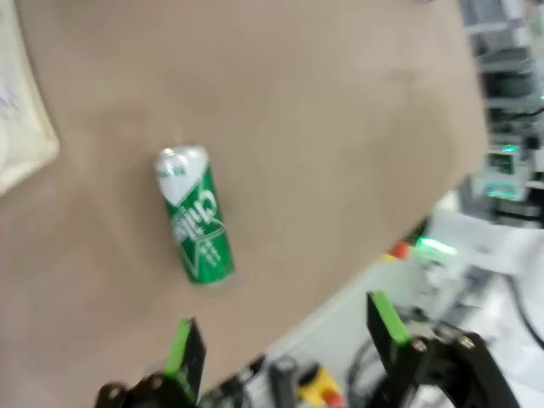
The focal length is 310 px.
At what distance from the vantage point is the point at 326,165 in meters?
0.410

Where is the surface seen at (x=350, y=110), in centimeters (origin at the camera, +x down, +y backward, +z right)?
(-14.4, -41.4, 12.0)

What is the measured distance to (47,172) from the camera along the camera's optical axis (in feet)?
0.780

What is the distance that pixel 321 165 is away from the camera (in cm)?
40.5

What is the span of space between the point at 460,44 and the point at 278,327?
743 mm

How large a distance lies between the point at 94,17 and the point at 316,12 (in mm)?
279

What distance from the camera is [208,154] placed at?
322 mm

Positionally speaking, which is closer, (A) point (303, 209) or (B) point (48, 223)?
(B) point (48, 223)

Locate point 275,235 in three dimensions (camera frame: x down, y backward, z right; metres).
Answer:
(0.032, -0.388, 0.011)

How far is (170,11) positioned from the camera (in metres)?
0.263

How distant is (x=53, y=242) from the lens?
25.2 centimetres

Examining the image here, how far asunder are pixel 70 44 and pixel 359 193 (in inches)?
16.71

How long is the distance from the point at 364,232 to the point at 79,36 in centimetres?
46.7

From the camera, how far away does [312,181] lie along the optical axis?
0.403 meters

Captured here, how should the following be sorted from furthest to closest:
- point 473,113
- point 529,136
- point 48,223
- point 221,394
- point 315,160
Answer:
point 529,136 > point 473,113 > point 221,394 > point 315,160 > point 48,223

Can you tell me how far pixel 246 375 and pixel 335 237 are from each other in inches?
13.23

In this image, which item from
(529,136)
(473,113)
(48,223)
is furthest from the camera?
(529,136)

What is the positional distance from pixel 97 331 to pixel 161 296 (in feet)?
0.286

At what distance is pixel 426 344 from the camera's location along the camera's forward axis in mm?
95

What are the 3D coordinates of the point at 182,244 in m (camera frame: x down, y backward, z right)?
(0.033, -0.292, -0.082)

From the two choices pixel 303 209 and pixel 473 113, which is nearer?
pixel 303 209

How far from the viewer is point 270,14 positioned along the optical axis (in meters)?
0.321

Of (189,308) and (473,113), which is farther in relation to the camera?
(473,113)
